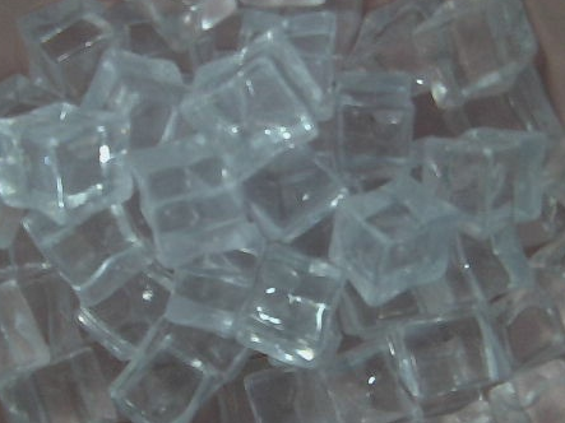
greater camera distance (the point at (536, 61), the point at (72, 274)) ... The point at (536, 61).
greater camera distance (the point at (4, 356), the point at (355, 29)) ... The point at (355, 29).
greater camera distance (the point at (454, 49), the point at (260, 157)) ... The point at (454, 49).
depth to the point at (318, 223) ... 15.5cm.
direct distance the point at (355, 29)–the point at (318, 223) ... 5.7cm.
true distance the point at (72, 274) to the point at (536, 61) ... 13.7cm.
